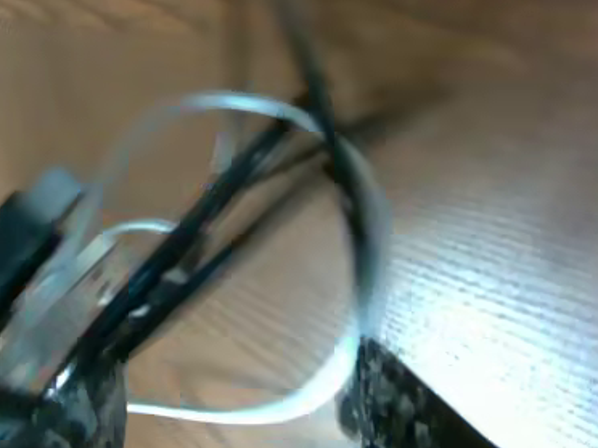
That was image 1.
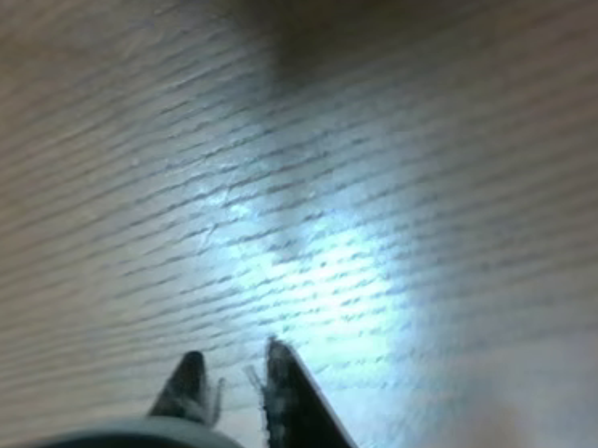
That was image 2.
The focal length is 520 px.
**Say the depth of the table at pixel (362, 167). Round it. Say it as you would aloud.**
five inches

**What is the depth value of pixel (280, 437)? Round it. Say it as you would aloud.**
three inches

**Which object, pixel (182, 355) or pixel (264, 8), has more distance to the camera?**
pixel (182, 355)

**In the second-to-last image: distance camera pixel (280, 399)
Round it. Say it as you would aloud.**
twelve inches

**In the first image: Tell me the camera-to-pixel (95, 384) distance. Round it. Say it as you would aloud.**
three inches

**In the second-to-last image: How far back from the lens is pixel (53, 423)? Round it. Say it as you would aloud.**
three inches

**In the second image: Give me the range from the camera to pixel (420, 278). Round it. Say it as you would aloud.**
six inches

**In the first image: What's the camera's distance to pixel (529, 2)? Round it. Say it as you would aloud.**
eight inches

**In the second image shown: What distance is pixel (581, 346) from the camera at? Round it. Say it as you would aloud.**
six inches

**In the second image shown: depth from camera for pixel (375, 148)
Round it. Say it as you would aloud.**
five inches

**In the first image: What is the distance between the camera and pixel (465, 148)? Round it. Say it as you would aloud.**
nine inches

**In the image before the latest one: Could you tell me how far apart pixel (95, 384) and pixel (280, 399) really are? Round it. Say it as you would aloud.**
nine inches

